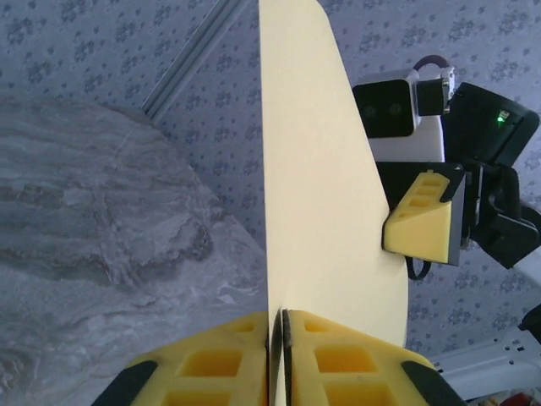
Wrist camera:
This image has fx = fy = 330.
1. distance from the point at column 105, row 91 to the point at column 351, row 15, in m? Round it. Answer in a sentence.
As the crow flies, the point at column 105, row 91 to the point at column 351, row 15 is 0.56 metres.
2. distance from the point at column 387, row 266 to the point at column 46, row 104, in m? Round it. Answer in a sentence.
As the crow flies, the point at column 387, row 266 to the point at column 46, row 104 is 0.66 metres.
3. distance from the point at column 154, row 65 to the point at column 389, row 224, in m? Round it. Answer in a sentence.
As the crow flies, the point at column 154, row 65 to the point at column 389, row 224 is 0.78 metres.
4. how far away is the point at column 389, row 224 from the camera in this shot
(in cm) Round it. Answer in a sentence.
Looking through the camera, the point at column 389, row 224 is about 17 centimetres away.
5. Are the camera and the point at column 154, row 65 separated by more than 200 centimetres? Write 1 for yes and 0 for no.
0
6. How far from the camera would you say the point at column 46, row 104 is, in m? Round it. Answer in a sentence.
From where the picture was taken, the point at column 46, row 104 is about 0.59 metres away.
